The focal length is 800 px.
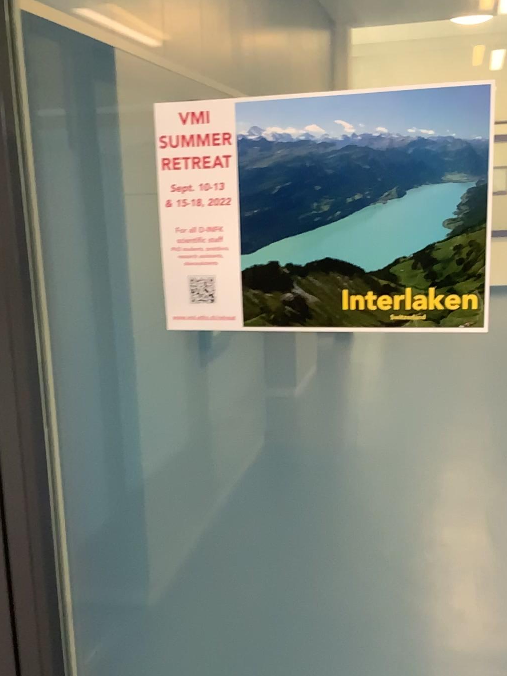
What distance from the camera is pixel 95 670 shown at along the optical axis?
2724 mm

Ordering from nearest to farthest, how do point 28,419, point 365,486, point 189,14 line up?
point 28,419
point 189,14
point 365,486

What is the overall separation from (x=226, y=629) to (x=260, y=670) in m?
0.29

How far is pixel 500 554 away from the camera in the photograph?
11.4ft

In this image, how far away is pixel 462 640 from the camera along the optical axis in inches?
111

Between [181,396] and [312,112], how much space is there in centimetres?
260

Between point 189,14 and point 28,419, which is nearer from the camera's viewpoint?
point 28,419

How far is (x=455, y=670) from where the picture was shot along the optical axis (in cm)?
265

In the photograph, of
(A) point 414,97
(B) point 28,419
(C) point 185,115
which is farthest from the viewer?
(B) point 28,419

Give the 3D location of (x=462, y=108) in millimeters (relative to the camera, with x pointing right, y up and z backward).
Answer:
(247, 270, -954)

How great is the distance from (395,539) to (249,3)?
299 cm

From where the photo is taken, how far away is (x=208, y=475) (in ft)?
12.8

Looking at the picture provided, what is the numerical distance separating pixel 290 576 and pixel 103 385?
1.12 metres

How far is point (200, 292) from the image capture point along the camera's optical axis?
1077 millimetres

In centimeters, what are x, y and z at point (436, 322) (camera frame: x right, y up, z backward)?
(23, 2, -100)

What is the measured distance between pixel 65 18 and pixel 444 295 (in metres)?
1.84

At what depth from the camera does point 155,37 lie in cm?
316

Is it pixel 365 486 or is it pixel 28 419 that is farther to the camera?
pixel 365 486

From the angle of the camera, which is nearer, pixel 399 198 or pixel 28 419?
pixel 399 198

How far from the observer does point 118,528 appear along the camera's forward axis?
10.2 ft

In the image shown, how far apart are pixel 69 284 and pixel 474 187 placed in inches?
86.3

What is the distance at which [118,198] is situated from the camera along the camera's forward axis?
9.42 ft

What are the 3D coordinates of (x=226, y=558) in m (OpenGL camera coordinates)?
(-0.12, -0.97, -3.52)
